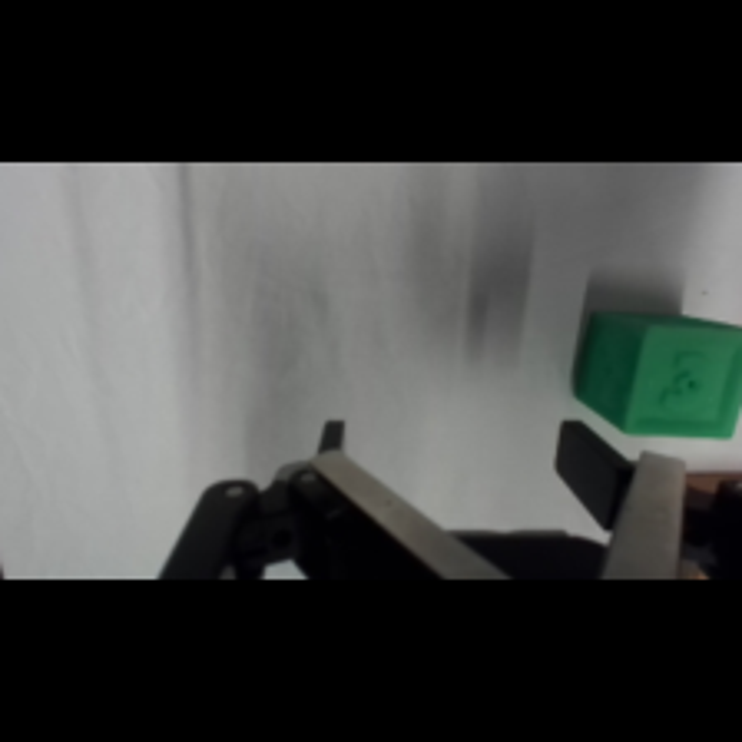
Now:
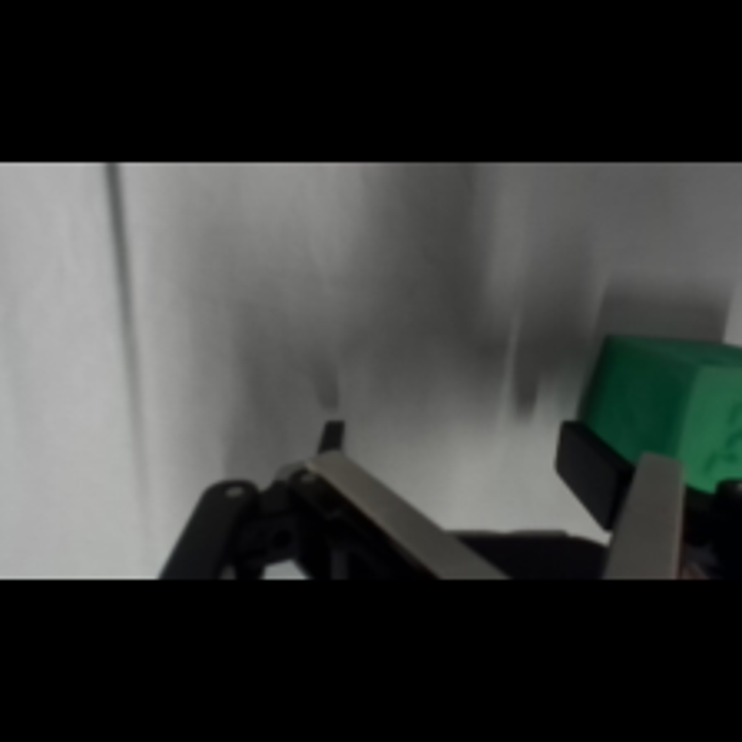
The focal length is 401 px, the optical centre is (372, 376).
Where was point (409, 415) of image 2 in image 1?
[443, 378]
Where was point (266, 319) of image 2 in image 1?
[339, 309]
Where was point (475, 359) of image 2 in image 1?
[492, 333]
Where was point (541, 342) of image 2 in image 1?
[542, 319]
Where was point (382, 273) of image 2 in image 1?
[422, 272]
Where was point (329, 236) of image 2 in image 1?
[384, 247]
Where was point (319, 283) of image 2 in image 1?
[377, 281]
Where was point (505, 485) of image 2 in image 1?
[518, 431]
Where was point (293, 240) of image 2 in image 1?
[358, 251]
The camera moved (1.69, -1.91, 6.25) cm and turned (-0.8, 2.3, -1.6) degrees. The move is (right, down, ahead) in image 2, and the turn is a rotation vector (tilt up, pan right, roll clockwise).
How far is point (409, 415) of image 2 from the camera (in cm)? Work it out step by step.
In image 1: (443, 378)
Lens distortion: small
Corrected for the turn = (443, 378) rotated by (0.8, -2.3, 1.6) degrees = (427, 374)
Shift in y = 374 - 415 = -41 px
Pixels from centre = 374 - 376 = -2 px
Depth = (focal length * move down - pixels from centre * move ahead) / shift = (401 * (-1.91) - (-2) * 6.25) / (-41) = (-765.91 - (-12.5)) / (-41) = -753.41 / (-41) = 18.4 cm
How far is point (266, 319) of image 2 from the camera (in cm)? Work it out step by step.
In image 1: (339, 309)
Lens distortion: small
Corrected for the turn = (339, 309) rotated by (0.8, -2.3, 1.6) degrees = (325, 302)
Shift in x = 325 - 266 = 59 px
Pixels from centre = 325 - 372 = -47 px
Depth = (focal length * move right - pixels from centre * move ahead) / shift = (401 * 1.69 - (-47) * 6.25) / 59 = (677.69 - (-293.75)) / 59 = 971.44 / 59 = 16.5 cm
